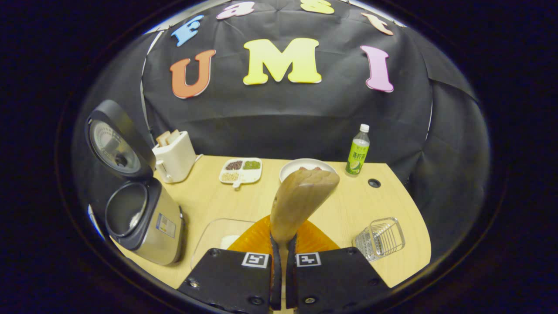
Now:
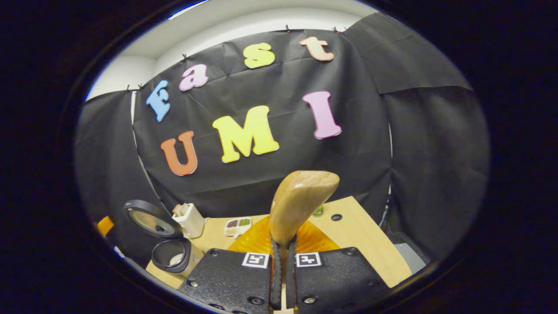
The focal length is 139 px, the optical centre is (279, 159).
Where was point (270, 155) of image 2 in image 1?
[308, 87]
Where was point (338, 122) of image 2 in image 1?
[392, 82]
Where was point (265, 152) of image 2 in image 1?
[302, 82]
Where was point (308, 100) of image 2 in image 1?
[366, 51]
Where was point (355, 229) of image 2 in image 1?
[394, 202]
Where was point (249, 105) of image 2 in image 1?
[296, 35]
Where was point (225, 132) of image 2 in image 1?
[257, 53]
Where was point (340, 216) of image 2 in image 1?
[377, 183]
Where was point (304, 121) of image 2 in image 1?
[358, 65]
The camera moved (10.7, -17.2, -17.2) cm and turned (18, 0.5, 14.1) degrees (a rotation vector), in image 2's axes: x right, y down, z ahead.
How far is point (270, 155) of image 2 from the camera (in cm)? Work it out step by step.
In image 1: (308, 87)
Lens distortion: too large to triangulate
Depth by eye ≈ 80.3 cm
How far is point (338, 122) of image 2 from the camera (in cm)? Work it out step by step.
In image 1: (392, 82)
Lens distortion: too large to triangulate
Depth by eye ≈ 74.7 cm
